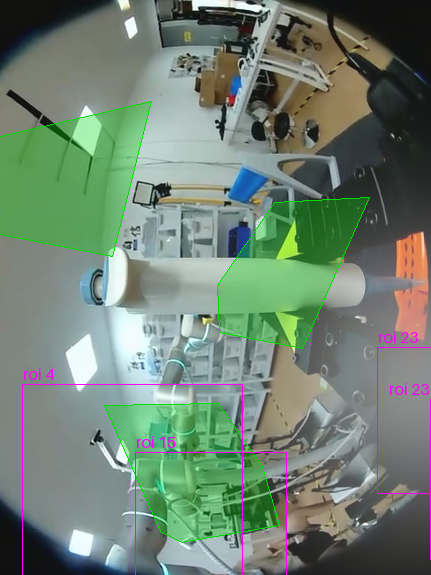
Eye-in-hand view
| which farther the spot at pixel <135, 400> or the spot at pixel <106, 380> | the spot at pixel <135, 400> |
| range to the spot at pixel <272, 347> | 2.4 m |
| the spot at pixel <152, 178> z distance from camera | 2.4 m |
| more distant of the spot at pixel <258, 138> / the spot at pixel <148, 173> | the spot at pixel <148, 173> |
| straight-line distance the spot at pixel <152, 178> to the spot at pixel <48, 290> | 2.1 m |
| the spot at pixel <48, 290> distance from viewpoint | 1.4 m |
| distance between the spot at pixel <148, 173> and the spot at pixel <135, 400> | 4.0 m |
